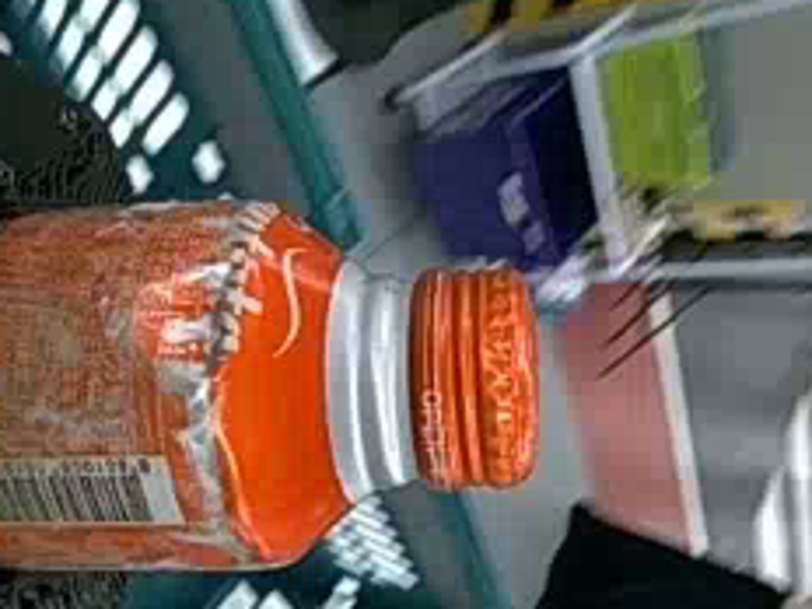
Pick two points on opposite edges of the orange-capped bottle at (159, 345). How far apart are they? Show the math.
Actual size ≈ 6.3 cm
Edge pixels: (159, 204), (159, 565)
Apparent size = 565 − 204 = 361 px
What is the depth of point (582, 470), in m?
3.022
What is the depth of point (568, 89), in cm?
181.0
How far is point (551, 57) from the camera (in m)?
1.641
